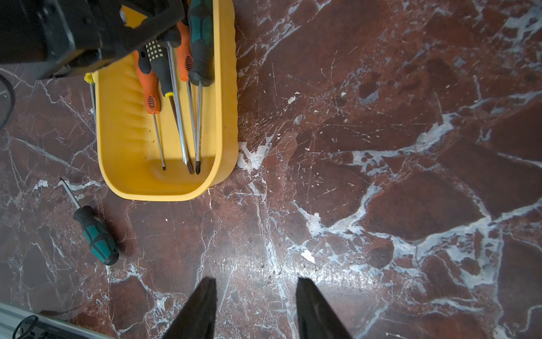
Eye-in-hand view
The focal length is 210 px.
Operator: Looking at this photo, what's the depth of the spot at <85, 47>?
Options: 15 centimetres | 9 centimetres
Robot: 9 centimetres
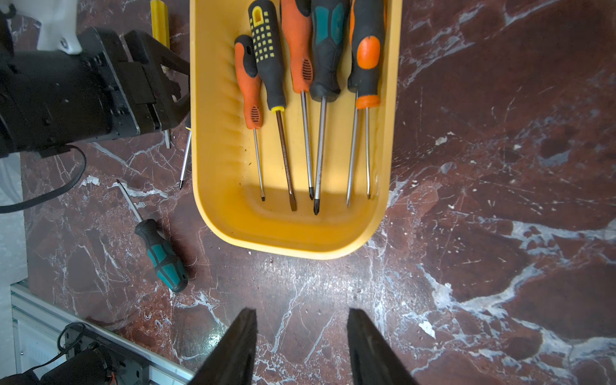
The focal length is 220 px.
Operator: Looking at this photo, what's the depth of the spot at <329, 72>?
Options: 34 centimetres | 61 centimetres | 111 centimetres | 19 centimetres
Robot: 19 centimetres
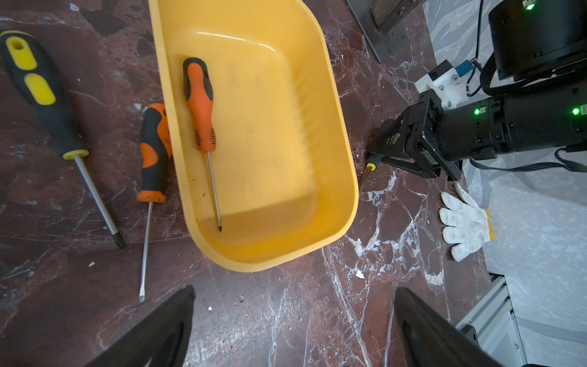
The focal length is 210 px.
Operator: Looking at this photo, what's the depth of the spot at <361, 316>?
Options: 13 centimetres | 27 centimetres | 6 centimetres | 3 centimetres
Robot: 27 centimetres
